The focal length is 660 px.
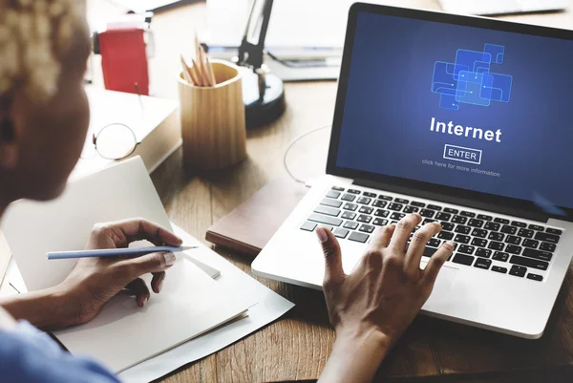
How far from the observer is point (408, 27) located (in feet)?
3.43

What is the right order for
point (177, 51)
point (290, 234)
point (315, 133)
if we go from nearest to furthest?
point (290, 234) → point (315, 133) → point (177, 51)

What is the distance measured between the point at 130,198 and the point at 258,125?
445 millimetres

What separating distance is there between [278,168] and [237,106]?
0.14 meters

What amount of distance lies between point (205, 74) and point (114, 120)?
0.21 metres

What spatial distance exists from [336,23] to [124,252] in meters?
0.99

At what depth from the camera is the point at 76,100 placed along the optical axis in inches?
23.6

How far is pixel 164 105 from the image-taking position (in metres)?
1.30

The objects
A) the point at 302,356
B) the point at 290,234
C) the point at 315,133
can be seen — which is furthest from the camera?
the point at 315,133

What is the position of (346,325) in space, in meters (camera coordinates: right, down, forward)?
(0.08, 0.17, 0.85)

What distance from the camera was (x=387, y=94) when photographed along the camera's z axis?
3.54 feet

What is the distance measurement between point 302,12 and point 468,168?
31.5 inches

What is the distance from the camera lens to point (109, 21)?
4.66 ft

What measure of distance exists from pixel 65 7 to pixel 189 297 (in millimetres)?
494

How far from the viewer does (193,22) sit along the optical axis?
1.81 m

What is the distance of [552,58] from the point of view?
99 centimetres

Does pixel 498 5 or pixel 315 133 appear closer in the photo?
pixel 315 133

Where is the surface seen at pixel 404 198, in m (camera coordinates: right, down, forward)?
(0.19, 0.01, 1.08)

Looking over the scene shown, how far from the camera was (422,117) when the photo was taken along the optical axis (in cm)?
107

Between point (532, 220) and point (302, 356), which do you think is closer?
point (302, 356)

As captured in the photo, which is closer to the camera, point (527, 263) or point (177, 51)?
point (527, 263)

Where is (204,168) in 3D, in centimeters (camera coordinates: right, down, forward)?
(-15, -4, 126)

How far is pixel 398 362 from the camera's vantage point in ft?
2.74
